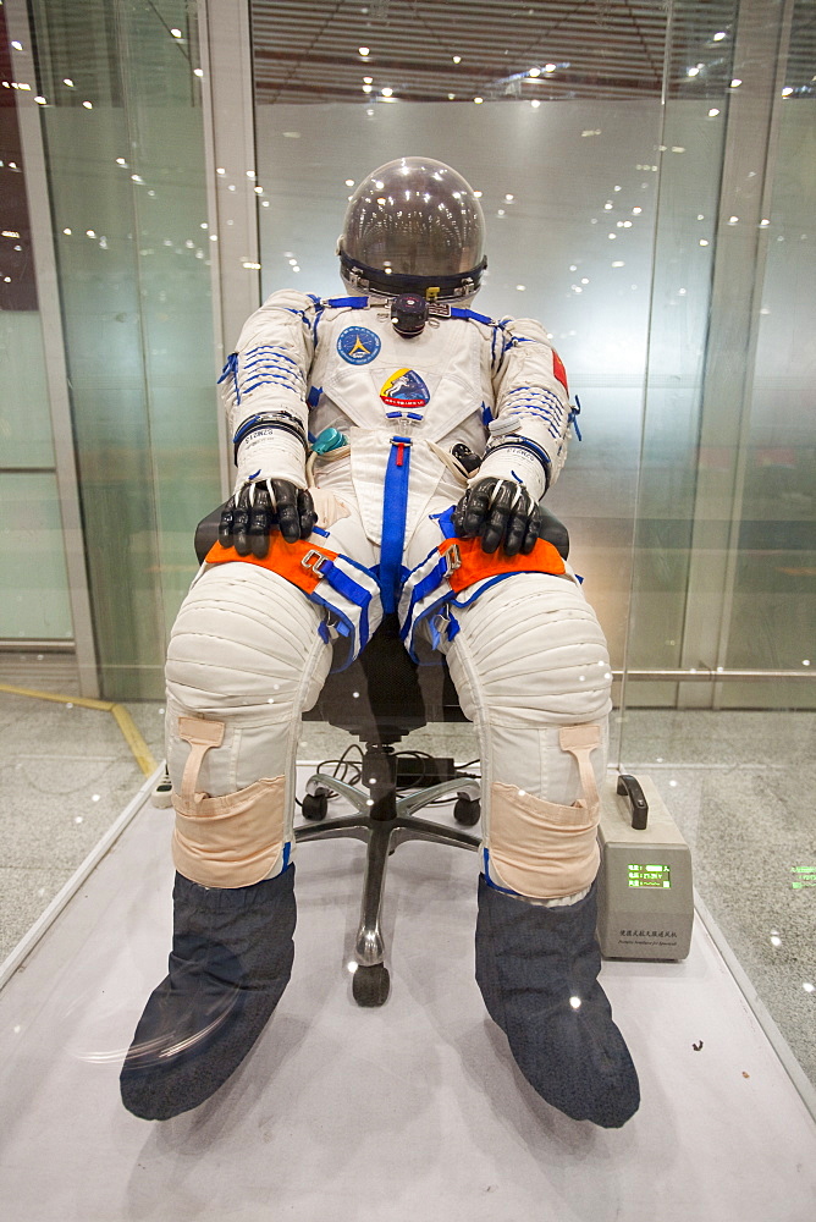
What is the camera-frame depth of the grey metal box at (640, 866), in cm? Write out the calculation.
Opposite edges: (642, 774), (641, 962)
Physical size parallel to the image plane ≈ 29.7 cm
Size in pixels = sqrt((642 - 641)^2 + (962 - 774)^2) = 188 px
Focal length ≈ 750 px
Depth = focal length * physical size / size in pixels = 750 * 29.7 / 188 = 118.5 cm
